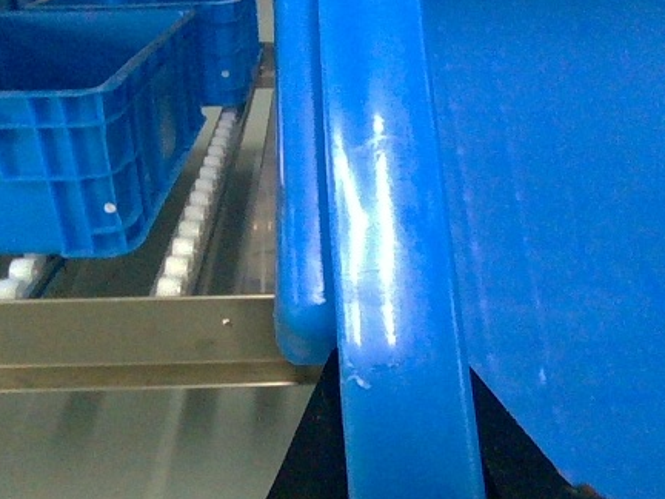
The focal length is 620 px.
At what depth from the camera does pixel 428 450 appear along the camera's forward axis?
7.0cm

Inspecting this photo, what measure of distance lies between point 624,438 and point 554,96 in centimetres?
14.2

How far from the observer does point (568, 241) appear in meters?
0.243

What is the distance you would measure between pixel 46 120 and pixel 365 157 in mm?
520

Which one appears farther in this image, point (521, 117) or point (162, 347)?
point (162, 347)

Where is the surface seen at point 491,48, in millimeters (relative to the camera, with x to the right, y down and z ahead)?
(73, -92, 282)

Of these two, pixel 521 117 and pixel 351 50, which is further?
pixel 521 117

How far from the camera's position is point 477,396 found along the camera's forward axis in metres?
0.078

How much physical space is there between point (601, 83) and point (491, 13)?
2.39 inches

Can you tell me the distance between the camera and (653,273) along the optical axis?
23.8cm

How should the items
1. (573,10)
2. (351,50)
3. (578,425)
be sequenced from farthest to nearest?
(573,10) > (578,425) > (351,50)

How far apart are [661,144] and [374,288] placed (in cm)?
23.2

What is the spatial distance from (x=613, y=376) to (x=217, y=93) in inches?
33.25

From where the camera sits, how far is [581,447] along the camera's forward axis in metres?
0.215

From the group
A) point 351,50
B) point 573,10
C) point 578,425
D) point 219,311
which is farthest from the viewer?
point 219,311

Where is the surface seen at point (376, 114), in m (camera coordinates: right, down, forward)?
(0.006, -0.018, 0.082)

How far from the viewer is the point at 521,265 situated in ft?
0.809

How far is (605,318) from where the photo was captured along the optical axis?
232 millimetres

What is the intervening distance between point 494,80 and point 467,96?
14mm

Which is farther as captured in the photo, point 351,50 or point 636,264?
point 636,264

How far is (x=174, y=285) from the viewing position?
2.064 ft

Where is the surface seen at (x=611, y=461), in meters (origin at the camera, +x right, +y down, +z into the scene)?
(0.096, 0.073, 0.214)

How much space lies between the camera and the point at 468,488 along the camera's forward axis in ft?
0.230
